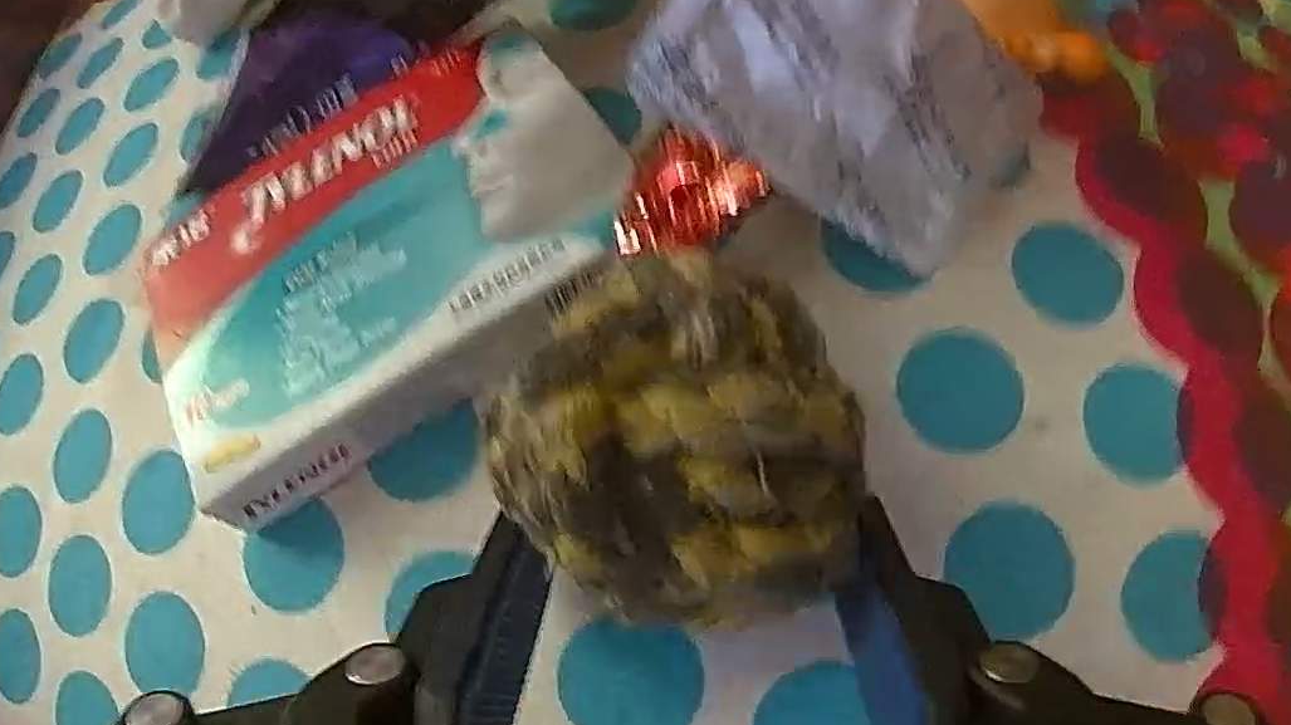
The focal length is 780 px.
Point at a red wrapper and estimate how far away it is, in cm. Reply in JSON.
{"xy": [695, 200], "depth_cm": 11.5}
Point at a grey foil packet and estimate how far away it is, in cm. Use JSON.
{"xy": [831, 68], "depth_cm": 11.4}
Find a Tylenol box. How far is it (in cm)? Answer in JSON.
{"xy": [380, 283], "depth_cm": 13.2}
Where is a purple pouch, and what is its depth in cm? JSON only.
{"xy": [317, 68], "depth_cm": 16.1}
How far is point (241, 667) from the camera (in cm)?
12.0
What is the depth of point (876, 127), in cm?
12.2
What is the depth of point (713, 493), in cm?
8.4
